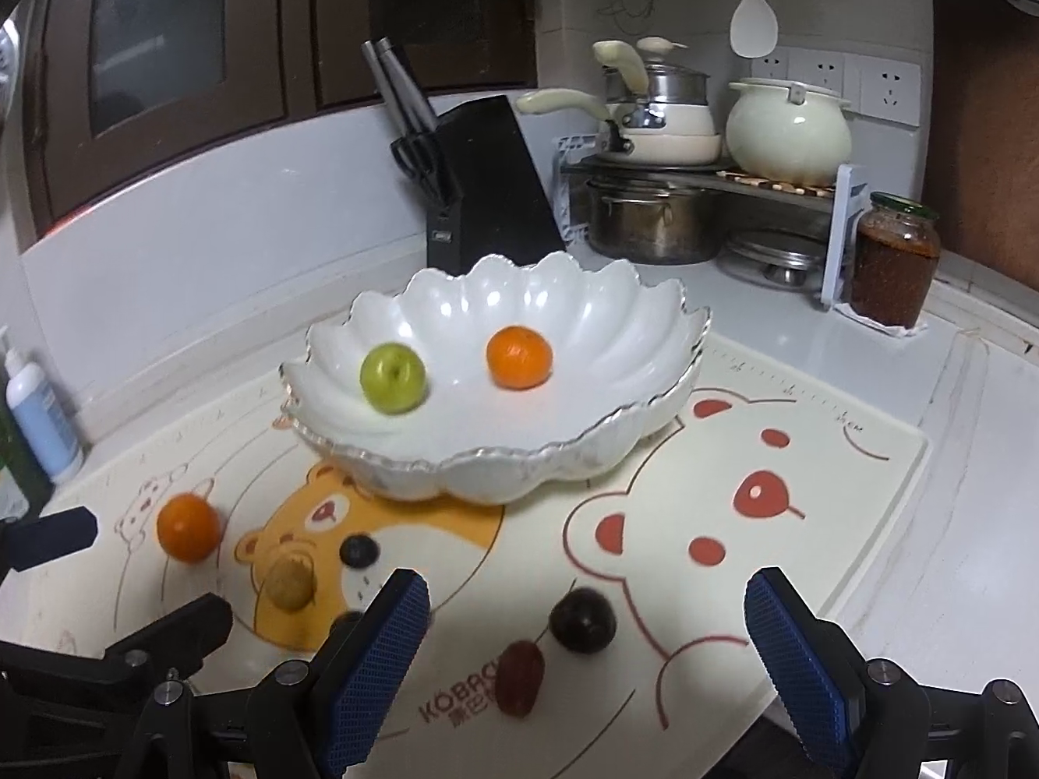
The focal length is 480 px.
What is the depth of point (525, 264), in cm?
57.5
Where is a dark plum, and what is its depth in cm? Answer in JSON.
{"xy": [583, 620], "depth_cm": 18.7}
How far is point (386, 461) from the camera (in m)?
0.200
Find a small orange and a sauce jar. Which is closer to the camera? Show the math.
Small orange: at (520, 357), depth: about 32.7 cm
Sauce jar: at (895, 257), depth: about 40.2 cm
Compare the depths: 32.7 < 40.2
Answer: small orange
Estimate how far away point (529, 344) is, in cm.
32.9
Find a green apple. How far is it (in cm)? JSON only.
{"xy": [393, 378], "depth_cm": 29.5}
